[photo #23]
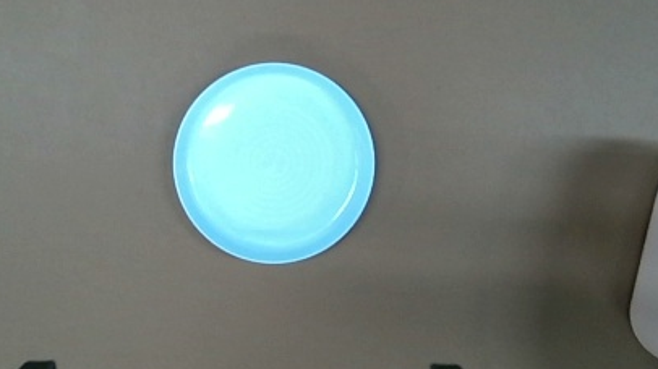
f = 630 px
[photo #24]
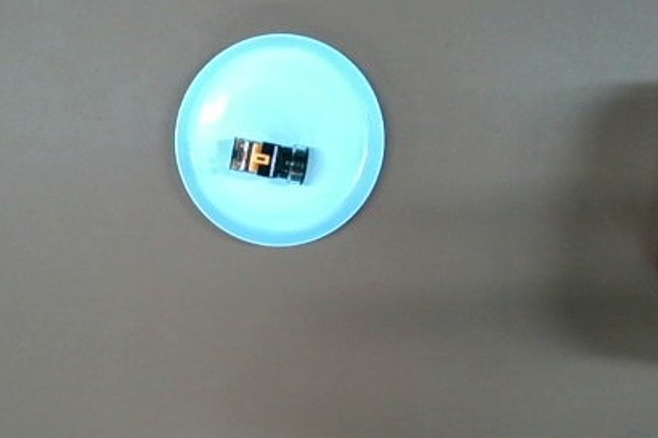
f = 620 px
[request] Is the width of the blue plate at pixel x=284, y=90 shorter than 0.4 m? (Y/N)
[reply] Y
